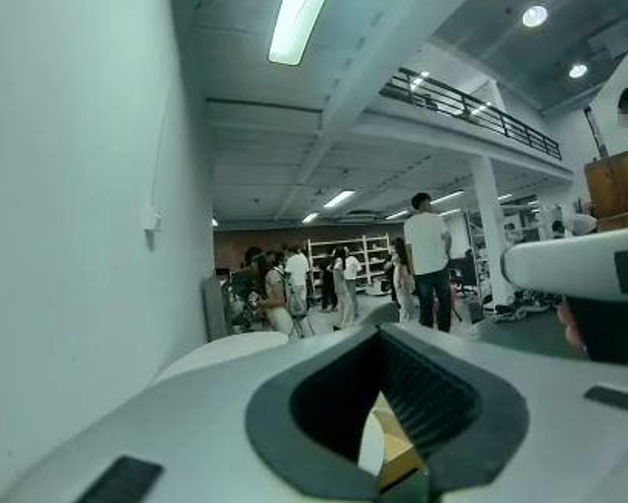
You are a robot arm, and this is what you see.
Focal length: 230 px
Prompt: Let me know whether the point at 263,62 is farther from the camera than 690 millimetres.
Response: Yes

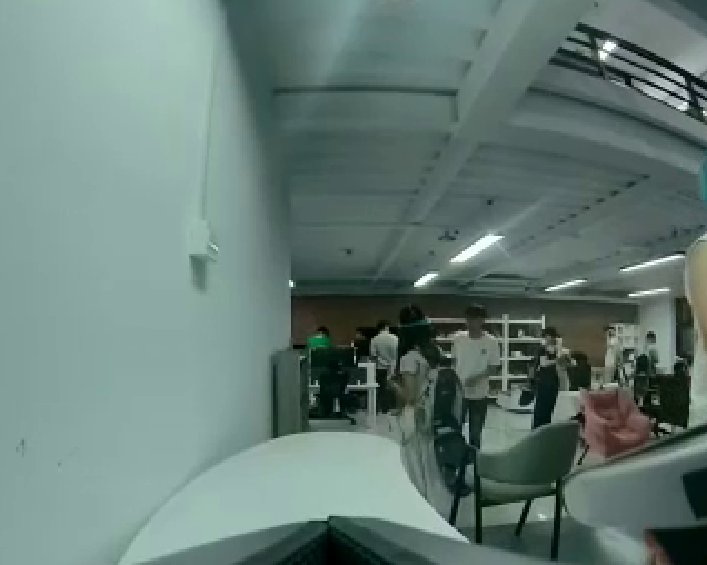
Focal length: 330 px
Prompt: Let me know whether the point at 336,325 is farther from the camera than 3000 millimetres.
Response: Yes

